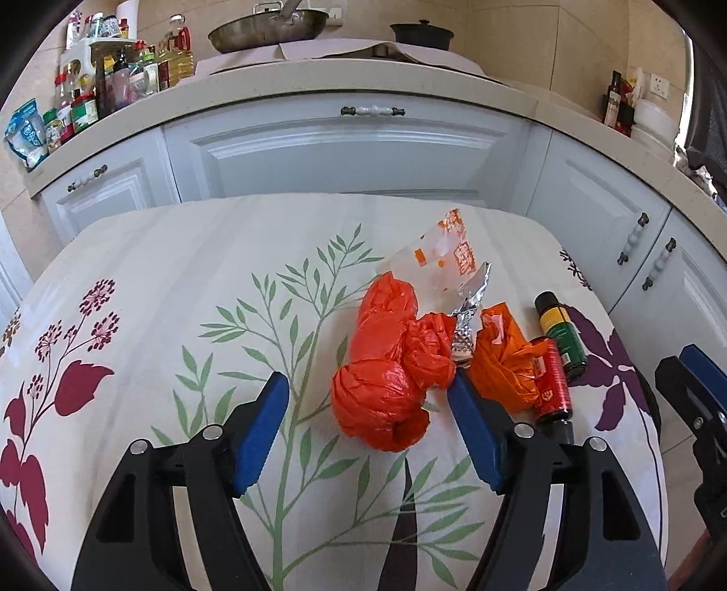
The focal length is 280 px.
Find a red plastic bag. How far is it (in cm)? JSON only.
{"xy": [377, 403], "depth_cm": 10.6}
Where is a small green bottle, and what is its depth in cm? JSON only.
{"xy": [556, 325], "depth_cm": 16.1}
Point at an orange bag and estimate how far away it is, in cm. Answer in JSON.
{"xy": [500, 370], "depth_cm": 12.4}
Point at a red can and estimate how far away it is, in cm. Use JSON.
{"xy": [554, 401], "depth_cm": 12.1}
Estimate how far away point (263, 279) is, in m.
0.205
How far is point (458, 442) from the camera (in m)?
0.127
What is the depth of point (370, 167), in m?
0.516
